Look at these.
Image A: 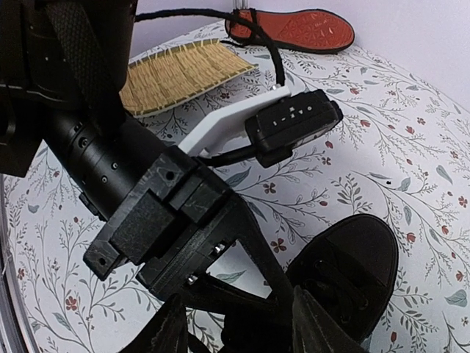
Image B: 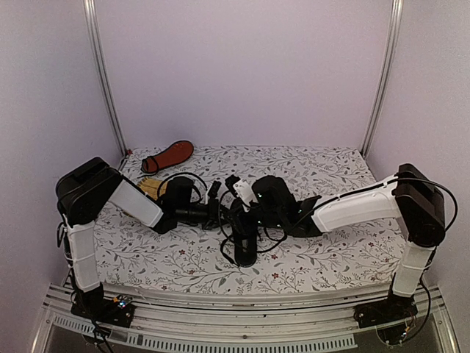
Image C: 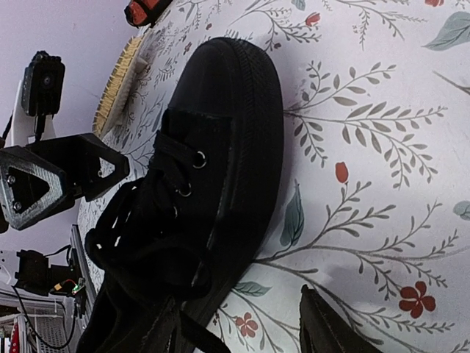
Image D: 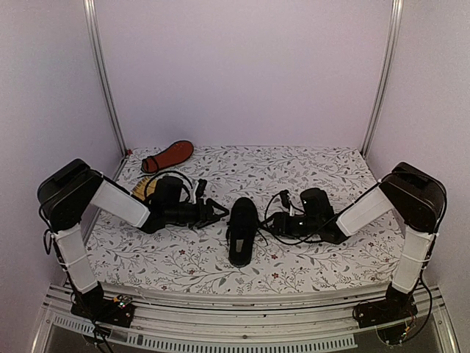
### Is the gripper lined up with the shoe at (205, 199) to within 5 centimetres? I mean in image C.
Yes

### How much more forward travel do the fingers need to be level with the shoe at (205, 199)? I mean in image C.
~3.7 centimetres

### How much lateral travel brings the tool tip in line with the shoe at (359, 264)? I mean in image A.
Right 9.0 centimetres

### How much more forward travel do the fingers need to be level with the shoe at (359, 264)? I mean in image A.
~5.4 centimetres

